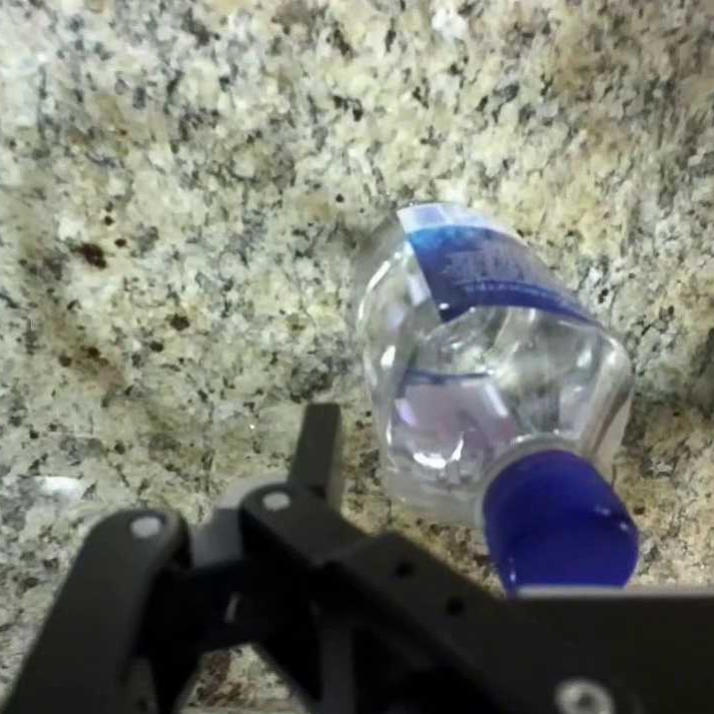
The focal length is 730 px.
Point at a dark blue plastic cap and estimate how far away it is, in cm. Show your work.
Position in the image: (560, 530)
Endpoints: (485, 524), (629, 516)
Size in the image = sqrt((629 - 485)^2 + (524 - 516)^2) = 144 px
True size ≈ 3.0 cm
Distance from the camera = focal length * true size / size in the image = 730 * 3.0 / 144 = 15.2 cm
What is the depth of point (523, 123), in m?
0.287
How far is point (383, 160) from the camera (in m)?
0.285
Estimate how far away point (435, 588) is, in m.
0.088
